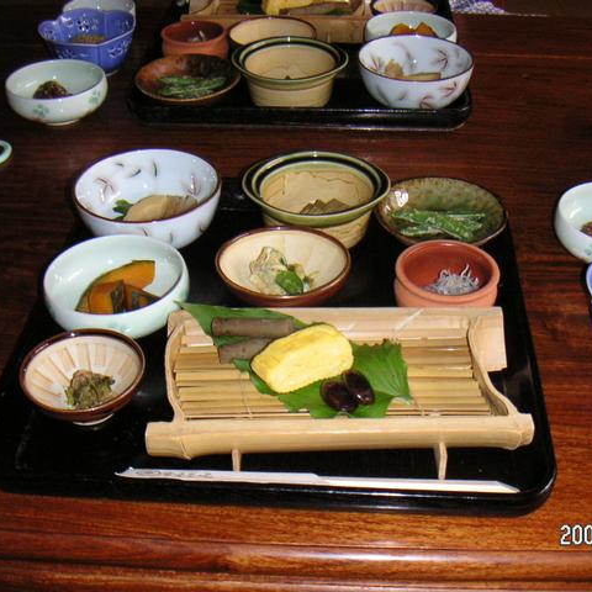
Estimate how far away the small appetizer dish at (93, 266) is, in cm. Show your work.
Edge pixels: (42, 286), (189, 286)
Real size ≈ 10.7 cm
Size in the image = 189 - 42 = 147 px
Focal length ≈ 870 px
Distance = focal length · real size / size in the image = 870 · 10.7 / 147 = 63.3 cm
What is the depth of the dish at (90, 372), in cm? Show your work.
Edge pixels: (19, 372), (144, 372)
Real size ≈ 8.0 cm
Size in the image = 144 - 19 = 125 px
Distance = focal length · real size / size in the image = 870 · 8.0 / 125 = 55.7 cm
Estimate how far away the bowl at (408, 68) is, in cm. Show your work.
Edge pixels: (359, 69), (473, 69)
Real size ≈ 12.1 cm
Size in the image = 473 - 359 = 114 px
Distance = focal length · real size / size in the image = 870 · 12.1 / 114 = 92.3 cm
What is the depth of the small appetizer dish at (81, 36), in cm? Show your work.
Edge pixels: (38, 31), (134, 31)
Real size ≈ 10.8 cm
Size in the image = 134 - 38 = 96 px
Distance = focal length · real size / size in the image = 870 · 10.8 / 96 = 97.9 cm
